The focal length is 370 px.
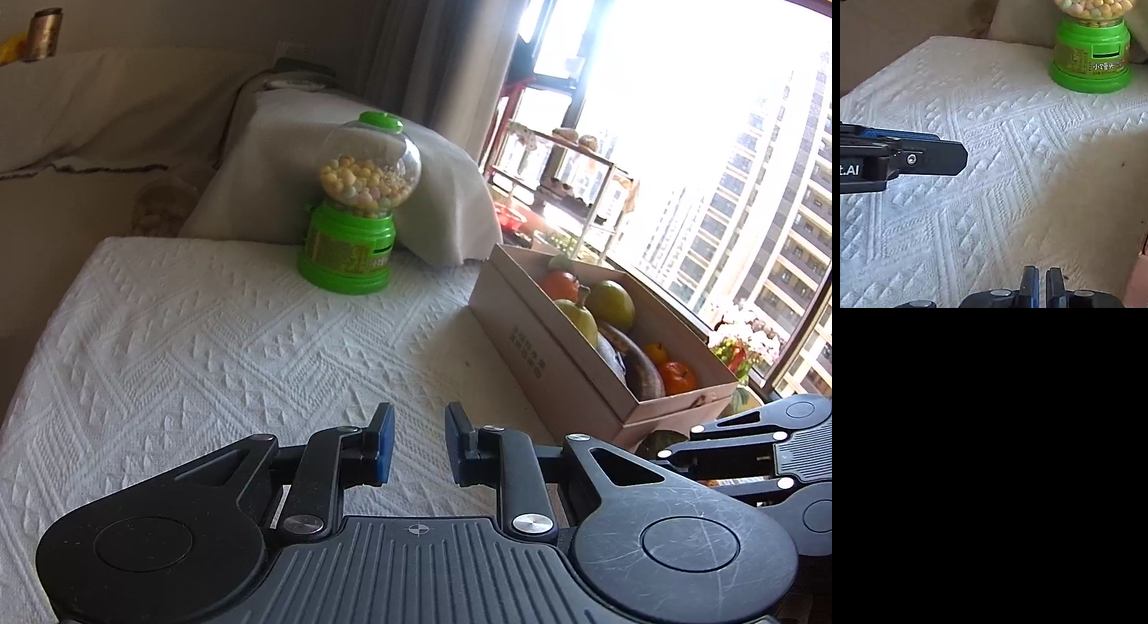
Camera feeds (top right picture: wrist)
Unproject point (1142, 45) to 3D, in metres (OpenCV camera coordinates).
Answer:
(0.150, -0.116, 0.345)

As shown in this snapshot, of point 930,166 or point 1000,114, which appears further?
point 1000,114

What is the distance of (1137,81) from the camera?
14.19 inches

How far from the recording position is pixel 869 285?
20.7cm

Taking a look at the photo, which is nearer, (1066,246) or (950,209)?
(1066,246)

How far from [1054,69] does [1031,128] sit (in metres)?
0.092

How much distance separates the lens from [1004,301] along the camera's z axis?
0.095 meters

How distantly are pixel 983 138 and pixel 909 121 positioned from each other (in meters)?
0.081

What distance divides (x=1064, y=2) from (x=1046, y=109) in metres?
0.103

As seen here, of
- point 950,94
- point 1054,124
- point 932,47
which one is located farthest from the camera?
point 932,47

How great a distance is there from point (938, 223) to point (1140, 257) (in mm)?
139

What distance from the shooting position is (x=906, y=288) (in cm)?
20.4

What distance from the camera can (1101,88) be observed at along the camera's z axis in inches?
13.52

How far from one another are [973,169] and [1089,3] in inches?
7.17

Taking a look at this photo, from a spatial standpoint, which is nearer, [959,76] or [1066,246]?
[1066,246]

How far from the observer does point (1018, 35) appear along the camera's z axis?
17.38 inches

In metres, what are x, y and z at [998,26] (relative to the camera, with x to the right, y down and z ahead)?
(0.003, -0.163, 0.450)

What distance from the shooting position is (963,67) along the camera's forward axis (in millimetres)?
415

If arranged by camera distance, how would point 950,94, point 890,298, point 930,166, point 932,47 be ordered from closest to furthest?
point 930,166 < point 890,298 < point 950,94 < point 932,47

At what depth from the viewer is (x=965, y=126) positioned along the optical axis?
321 millimetres

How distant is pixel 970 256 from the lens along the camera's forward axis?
0.712 ft

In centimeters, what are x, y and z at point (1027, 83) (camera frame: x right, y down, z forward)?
(3.4, -7.3, 37.1)

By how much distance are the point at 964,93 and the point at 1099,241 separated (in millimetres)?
215
